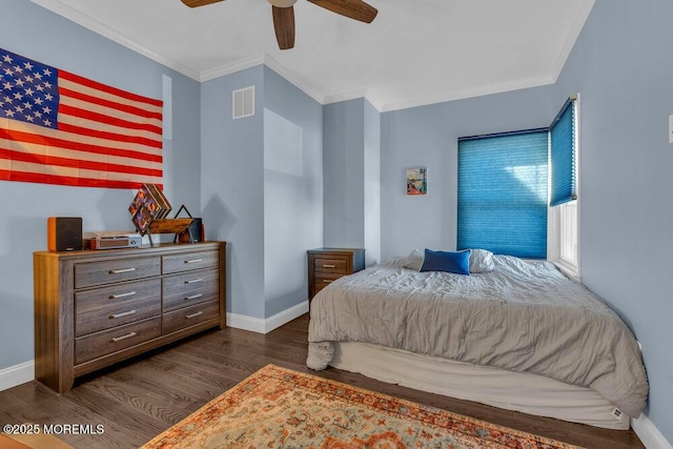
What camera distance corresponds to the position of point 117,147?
8.80 ft

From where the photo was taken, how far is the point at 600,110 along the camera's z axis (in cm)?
213

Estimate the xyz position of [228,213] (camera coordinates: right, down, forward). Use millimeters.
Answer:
(-1127, -110, 3283)

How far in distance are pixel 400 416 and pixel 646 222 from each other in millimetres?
1626

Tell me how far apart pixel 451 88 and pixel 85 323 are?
4255 millimetres

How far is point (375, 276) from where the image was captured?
2.79 metres

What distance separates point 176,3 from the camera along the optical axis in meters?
2.33

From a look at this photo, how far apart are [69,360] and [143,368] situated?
18.3 inches

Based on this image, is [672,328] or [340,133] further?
[340,133]

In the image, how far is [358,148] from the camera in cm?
393

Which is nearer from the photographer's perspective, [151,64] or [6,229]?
[6,229]

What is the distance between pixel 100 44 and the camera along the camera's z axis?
2.58m

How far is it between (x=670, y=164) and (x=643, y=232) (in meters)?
0.39

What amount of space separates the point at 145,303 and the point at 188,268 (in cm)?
46

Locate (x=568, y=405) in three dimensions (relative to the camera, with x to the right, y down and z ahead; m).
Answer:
(1.30, 1.01, 1.76)

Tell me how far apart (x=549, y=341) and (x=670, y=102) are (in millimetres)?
1289

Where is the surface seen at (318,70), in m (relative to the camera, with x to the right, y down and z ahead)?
(-0.20, -1.67, 3.41)

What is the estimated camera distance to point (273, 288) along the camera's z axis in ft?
10.7

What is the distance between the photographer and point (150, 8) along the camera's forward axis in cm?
238

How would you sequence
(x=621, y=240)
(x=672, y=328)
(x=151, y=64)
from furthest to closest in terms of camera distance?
(x=151, y=64), (x=621, y=240), (x=672, y=328)

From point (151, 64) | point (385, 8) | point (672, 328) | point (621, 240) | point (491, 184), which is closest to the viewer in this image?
point (672, 328)

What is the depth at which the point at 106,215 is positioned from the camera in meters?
2.62

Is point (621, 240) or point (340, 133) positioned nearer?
point (621, 240)
